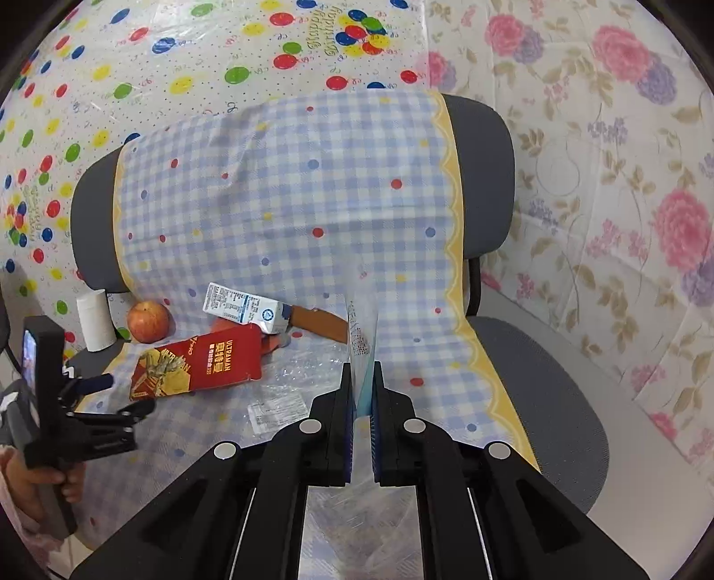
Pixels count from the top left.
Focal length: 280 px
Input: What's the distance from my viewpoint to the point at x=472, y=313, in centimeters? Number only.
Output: 44.8
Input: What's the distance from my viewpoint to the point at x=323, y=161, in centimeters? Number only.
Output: 34.2
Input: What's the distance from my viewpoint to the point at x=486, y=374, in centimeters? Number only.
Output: 29.3
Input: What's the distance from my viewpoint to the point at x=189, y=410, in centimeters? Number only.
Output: 24.4
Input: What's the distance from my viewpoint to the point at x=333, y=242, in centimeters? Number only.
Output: 38.2
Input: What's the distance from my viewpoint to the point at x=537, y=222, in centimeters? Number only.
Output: 41.7
